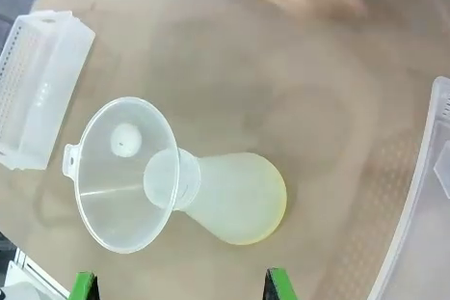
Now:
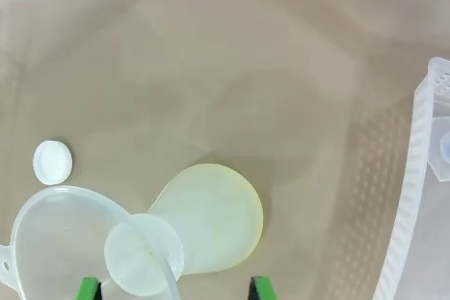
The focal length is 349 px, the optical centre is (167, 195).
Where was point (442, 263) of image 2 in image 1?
[444, 278]
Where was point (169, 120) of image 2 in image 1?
[225, 116]
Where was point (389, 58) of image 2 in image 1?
[414, 86]
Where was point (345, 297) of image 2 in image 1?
[347, 293]
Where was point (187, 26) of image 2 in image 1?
[253, 45]
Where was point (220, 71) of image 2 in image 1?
[272, 83]
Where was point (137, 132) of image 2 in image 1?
[199, 123]
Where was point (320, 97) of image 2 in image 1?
[350, 113]
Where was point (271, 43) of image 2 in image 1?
[316, 65]
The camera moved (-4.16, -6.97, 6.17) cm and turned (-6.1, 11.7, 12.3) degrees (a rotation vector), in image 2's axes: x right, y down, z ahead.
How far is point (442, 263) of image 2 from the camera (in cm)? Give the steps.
In image 1: (444, 278)
Lens distortion: too large to triangulate
Depth ~ 26.4 cm
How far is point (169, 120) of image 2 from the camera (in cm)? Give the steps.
In image 1: (225, 116)
Lens distortion: small
Without the rotation = (225, 116) rotated by (6.1, -11.7, -12.3) degrees = (132, 74)
Parallax in y = 74 - 120 = -46 px
Pixels from centre = 74 - 195 = -121 px
Depth = (focal length * move down - pixels from centre * move ahead) / parallax = (349 * (-6.97) - (-121) * 6.17) / (-46) = (-2432.53 - (-746.57)) / (-46) = -1685.96 / (-46) = 36.7 cm
